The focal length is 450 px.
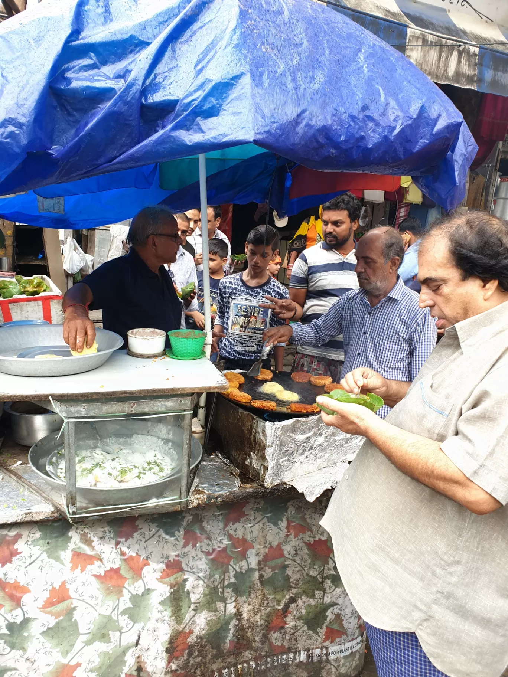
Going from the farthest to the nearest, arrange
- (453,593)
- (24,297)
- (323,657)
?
(24,297) → (323,657) → (453,593)

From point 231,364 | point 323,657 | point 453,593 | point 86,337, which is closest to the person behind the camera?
point 453,593

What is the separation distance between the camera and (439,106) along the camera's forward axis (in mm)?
1887

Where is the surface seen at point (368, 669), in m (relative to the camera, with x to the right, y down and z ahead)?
(0.73, 2.10, 2.84)

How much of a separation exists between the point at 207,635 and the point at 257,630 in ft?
0.95

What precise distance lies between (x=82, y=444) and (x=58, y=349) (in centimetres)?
59

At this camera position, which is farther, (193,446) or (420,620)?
(193,446)

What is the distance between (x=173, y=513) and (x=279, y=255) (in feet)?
21.6

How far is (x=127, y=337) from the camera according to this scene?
268 centimetres

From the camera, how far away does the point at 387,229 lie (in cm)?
281

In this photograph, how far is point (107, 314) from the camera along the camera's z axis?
9.60 ft

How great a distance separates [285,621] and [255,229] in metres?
2.85

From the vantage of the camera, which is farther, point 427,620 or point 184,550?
point 184,550

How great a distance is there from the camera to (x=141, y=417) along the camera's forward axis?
1.85m

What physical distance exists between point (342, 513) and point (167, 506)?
0.76 metres

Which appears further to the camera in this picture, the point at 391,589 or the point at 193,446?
the point at 193,446

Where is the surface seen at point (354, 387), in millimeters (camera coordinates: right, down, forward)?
(409, 200, 1835)

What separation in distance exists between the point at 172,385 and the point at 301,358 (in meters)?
2.07

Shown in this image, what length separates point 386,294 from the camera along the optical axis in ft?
9.26

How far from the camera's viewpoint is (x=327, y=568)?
2.53 metres

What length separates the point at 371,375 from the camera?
1.96m

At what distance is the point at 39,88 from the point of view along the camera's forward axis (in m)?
1.48

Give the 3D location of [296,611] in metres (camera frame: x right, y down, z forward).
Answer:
(0.23, 1.52, 2.50)
